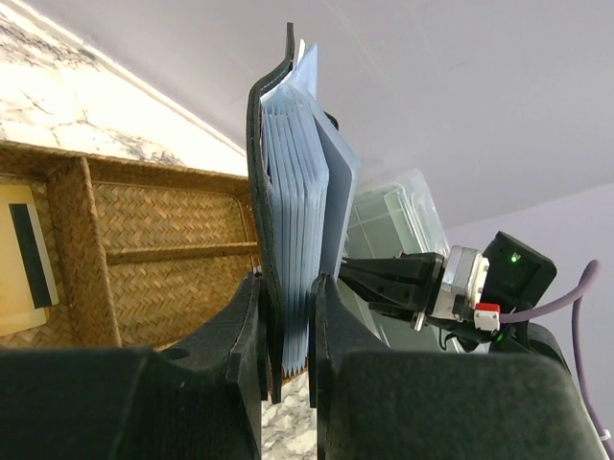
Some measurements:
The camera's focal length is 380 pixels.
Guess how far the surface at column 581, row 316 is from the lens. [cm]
78.3 cm.

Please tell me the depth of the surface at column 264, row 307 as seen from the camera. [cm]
11.0 cm.

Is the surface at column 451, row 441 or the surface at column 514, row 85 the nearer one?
The surface at column 451, row 441.

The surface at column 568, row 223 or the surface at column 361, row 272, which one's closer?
The surface at column 361, row 272.

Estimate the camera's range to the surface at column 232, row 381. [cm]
6.1 cm.

